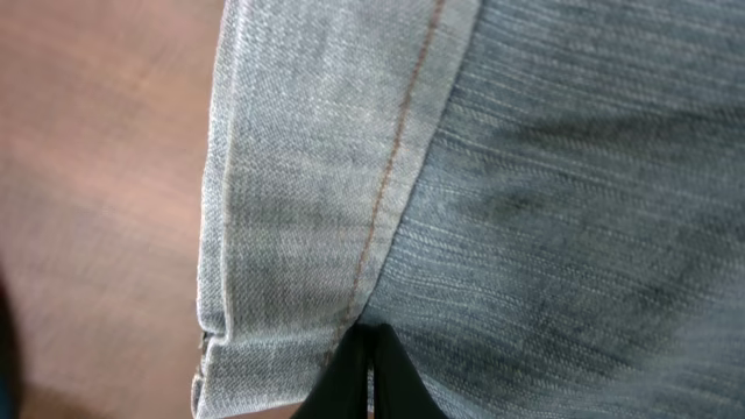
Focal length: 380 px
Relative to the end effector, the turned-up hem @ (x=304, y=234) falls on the left.
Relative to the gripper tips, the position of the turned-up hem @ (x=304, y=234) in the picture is higher.
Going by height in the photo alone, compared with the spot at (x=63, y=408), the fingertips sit higher.
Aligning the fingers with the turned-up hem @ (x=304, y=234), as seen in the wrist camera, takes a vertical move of 3 cm up.
